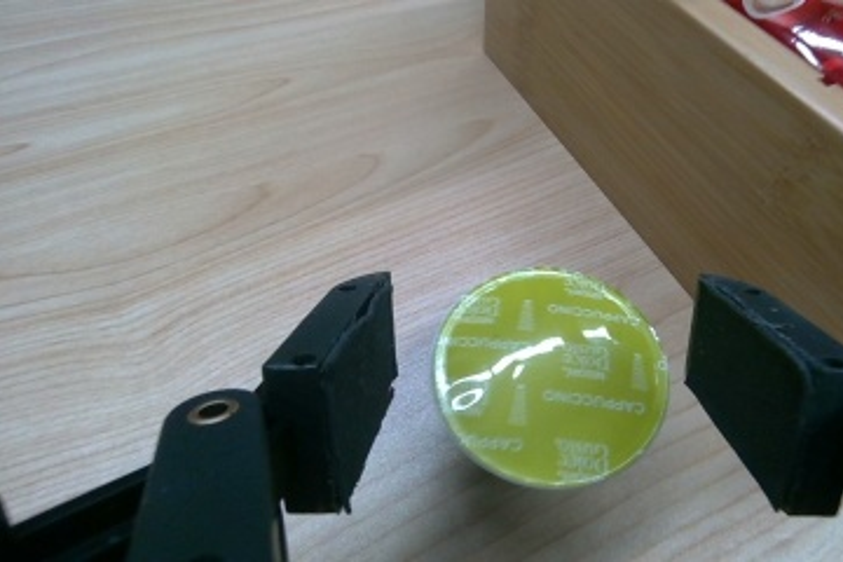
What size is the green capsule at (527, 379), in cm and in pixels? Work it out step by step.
Physical size ~ 4.8 cm
Endpoints: (434, 379), (666, 379)
Size in pixels = 666 - 434 = 232 px
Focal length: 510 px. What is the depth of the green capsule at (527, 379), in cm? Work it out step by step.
Depth = focal length * physical size / size in pixels = 510 * 4.8 / 232 = 10.6 cm
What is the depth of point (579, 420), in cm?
10.6
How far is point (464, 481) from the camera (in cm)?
13.5
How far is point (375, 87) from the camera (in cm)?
22.4
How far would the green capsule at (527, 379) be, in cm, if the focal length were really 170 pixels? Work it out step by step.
Depth = focal length * physical size / size in pixels = 170 * 4.8 / 232 = 3.5 cm
